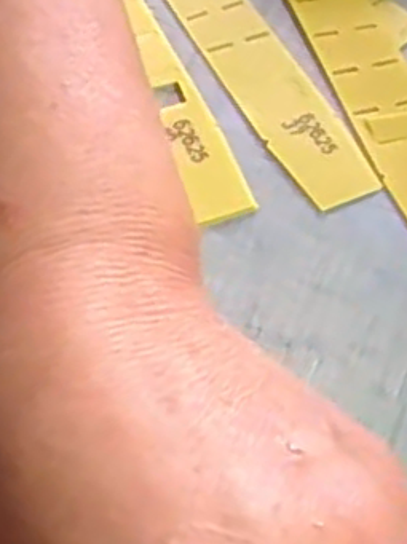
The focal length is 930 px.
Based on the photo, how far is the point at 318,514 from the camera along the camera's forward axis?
5.95 inches

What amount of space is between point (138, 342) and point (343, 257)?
4.17 inches

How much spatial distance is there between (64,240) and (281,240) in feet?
0.313

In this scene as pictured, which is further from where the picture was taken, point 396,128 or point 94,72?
point 396,128

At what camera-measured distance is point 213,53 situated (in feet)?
0.980

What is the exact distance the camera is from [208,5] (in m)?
0.309

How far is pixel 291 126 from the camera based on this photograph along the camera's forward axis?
11.16 inches

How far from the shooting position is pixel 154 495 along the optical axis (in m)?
0.147

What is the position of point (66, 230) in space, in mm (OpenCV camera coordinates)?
(-27, -8, 183)

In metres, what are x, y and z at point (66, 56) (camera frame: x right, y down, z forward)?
(-0.031, -0.048, 0.204)

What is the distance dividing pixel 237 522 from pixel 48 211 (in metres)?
0.073

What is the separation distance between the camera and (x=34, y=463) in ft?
0.508

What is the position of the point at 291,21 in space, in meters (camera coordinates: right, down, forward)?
(0.028, -0.082, 0.305)

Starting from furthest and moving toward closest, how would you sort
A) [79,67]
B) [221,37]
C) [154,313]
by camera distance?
[221,37], [79,67], [154,313]

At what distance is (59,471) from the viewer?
152mm

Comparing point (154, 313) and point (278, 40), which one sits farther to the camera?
point (278, 40)

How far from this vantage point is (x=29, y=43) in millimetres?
202

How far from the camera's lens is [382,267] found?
0.263 metres

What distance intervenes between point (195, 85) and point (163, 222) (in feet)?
0.332

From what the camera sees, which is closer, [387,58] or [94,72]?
[94,72]

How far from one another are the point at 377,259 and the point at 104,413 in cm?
12.8

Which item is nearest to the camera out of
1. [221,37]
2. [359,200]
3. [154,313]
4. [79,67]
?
[154,313]
